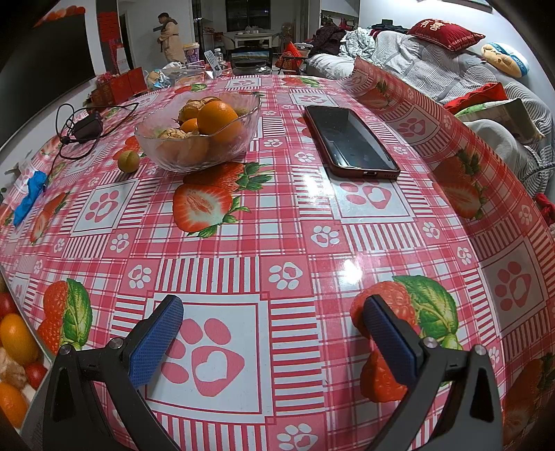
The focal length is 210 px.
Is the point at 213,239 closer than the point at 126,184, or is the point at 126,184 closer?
the point at 213,239

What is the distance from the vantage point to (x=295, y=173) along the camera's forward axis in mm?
178

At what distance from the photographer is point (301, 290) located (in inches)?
4.62

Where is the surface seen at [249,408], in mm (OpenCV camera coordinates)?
(-11, 84, 79)

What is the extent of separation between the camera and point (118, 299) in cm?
11.0

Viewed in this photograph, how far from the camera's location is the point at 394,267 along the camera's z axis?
0.408 feet

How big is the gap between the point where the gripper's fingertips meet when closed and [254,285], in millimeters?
17

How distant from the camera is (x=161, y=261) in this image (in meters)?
0.127

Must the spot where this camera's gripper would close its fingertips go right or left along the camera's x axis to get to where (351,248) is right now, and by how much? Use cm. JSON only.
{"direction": "right", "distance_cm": 5.2}

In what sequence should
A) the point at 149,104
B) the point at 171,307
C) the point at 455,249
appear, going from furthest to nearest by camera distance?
the point at 149,104 > the point at 455,249 > the point at 171,307

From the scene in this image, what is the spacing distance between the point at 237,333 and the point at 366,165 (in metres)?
0.171

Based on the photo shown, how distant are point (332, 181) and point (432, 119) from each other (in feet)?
0.653

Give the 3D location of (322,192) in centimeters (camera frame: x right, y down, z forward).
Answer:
(4.0, -3.6, 16.5)

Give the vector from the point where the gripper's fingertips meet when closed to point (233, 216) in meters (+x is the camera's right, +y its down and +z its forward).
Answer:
(-0.027, -0.049, 0.019)

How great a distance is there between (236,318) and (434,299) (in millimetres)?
128

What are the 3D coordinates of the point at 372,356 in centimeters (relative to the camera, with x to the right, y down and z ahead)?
(5.4, 6.5, 9.3)

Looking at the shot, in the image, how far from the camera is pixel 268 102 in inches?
11.47

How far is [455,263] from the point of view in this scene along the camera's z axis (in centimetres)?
12.2

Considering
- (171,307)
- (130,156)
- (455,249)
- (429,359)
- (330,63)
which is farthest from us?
(330,63)

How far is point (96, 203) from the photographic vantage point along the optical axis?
0.537 ft

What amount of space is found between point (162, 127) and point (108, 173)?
3.54 inches

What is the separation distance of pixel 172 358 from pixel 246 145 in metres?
0.176

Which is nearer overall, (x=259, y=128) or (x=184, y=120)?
(x=184, y=120)

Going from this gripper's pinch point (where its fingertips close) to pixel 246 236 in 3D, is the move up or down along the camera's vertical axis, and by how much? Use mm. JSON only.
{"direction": "up", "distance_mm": 35}

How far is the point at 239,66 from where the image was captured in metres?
0.569

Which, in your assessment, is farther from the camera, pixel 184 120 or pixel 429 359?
pixel 184 120

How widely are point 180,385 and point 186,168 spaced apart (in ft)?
0.540
